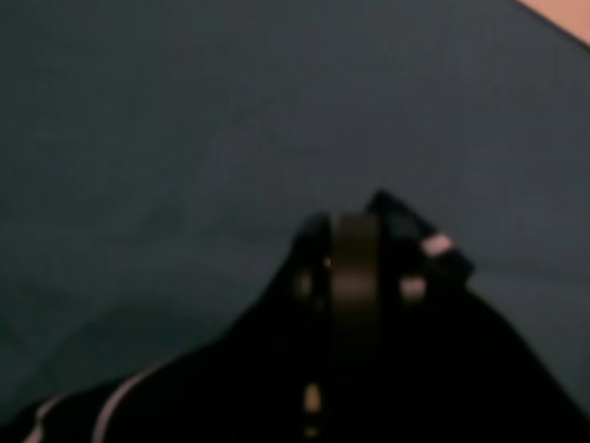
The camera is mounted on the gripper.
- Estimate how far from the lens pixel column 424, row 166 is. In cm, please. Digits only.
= 24.3
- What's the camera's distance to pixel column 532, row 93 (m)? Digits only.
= 0.250
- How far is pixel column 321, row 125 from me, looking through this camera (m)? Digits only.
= 0.253
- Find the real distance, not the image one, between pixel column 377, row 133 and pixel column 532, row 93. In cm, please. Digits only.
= 6.7
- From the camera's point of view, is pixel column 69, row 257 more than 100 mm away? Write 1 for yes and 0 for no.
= 1
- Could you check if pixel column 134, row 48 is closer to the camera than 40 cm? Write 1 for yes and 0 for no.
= 1
